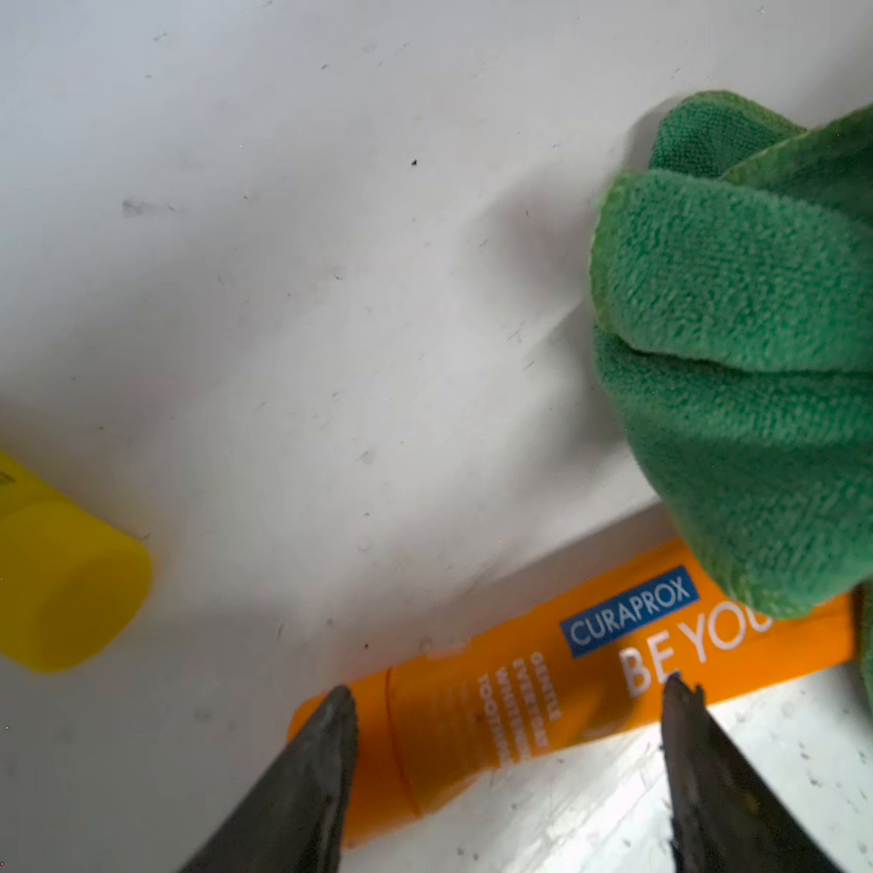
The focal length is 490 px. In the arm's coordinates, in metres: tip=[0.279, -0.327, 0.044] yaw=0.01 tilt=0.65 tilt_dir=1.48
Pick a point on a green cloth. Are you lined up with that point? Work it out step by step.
Green cloth: pixel (791, 362)
Spot straight below the gripper: (501, 682)
Offset right in the image ≈ 0.044 m
Offset up in the image ≈ 0.057 m
Image right, in the arm's axes = (cos(yaw), sin(yaw)) = (cos(0.01), sin(0.01)) = (1.000, 0.010)
Image up, in the arm's axes = (-sin(yaw), cos(yaw)) = (-0.010, 1.000)
Move = offset right × image right + offset up × image up = 0.044 × (1.000, 0.010) + 0.057 × (-0.010, 1.000) = (0.043, 0.057) m
New position = tip + move = (0.279, -0.327) + (0.043, 0.057) = (0.322, -0.270) m
Length of the move = √(0.043² + 0.057²) = 0.071 m
Lined up (within 0.02 m)? 0.071 ≥ 0.02, so no
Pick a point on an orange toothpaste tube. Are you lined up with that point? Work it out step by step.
Orange toothpaste tube: pixel (572, 676)
Spot straight below the gripper: (501, 682)
Offset right in the image ≈ 0.016 m
Offset up in the image ≈ 0.001 m
Image right, in the arm's axes = (cos(yaw), sin(yaw)) = (cos(0.01), sin(0.01)) = (1.000, 0.010)
Image up, in the arm's axes = (-sin(yaw), cos(yaw)) = (-0.010, 1.000)
Move = offset right × image right + offset up × image up = 0.016 × (1.000, 0.010) + 0.001 × (-0.010, 1.000) = (0.016, 0.001) m
New position = tip + move = (0.279, -0.327) + (0.016, 0.001) = (0.295, -0.326) m
Length of the move = √(0.016² + 0.001²) = 0.016 m
Lined up (within 0.02 m)? 0.016 < 0.02, so yes
